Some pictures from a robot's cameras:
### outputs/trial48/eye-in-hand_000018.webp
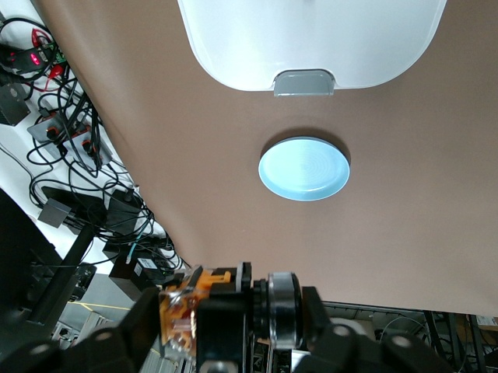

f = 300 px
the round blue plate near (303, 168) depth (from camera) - 25.6 inches
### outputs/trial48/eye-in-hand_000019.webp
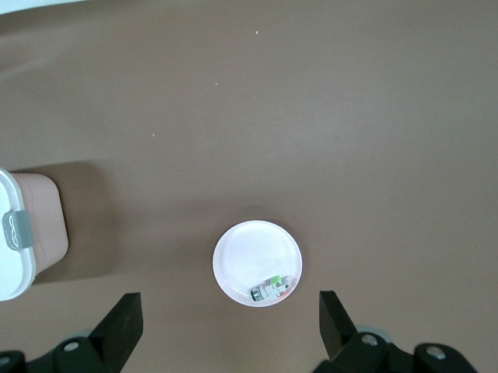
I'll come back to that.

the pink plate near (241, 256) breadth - 7.3 inches
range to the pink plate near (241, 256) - 24.9 inches
